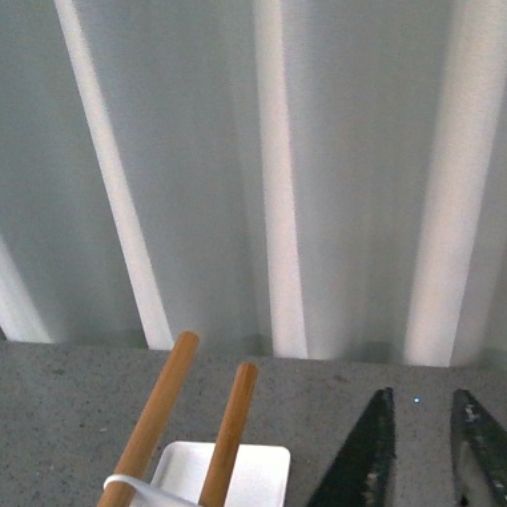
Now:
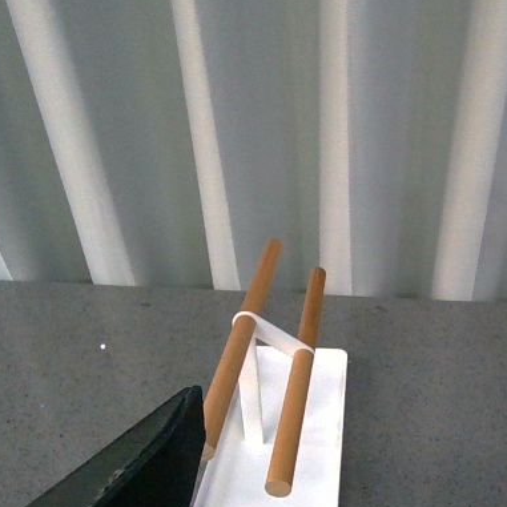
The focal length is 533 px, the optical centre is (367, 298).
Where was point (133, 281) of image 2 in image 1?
[49, 338]
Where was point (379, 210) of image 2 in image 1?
[338, 266]
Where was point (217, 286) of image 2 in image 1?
[151, 344]
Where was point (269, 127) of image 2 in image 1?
[199, 165]
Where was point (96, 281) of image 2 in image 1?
[8, 336]
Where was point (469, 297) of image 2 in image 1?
[446, 363]
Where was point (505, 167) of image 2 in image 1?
[491, 221]
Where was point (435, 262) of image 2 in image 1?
[407, 322]
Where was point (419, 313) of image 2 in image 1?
[386, 385]
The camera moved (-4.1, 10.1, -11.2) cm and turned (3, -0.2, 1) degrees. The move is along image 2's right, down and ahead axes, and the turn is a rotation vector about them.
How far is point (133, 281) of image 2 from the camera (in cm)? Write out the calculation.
In image 1: (49, 338)
Lens distortion: small
Without the rotation = (49, 338) rotated by (-3, 0.2, -1) degrees = (51, 372)
Shift in y = 372 - 281 = 91 px
Pixels from centre = 372 - 298 = 74 px
Depth = (focal length · move down - pixels from centre · move ahead) / shift = (533 · 10.1 - 74 · (-11.2)) / 91 = (5383.3 - (-828.8)) / 91 = 6212.1 / 91 = 68.3 cm
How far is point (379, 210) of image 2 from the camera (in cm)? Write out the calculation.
In image 1: (338, 266)
Lens distortion: small
Without the rotation = (338, 266) rotated by (-3, 0.2, -1) degrees = (340, 294)
Shift in y = 294 - 210 = 84 px
Pixels from centre = 294 - 298 = -4 px
Depth = (focal length · move down - pixels from centre · move ahead) / shift = (533 · 10.1 - (-4) · (-11.2)) / 84 = (5383.3 - 44.8) / 84 = 5338.5 / 84 = 63.6 cm
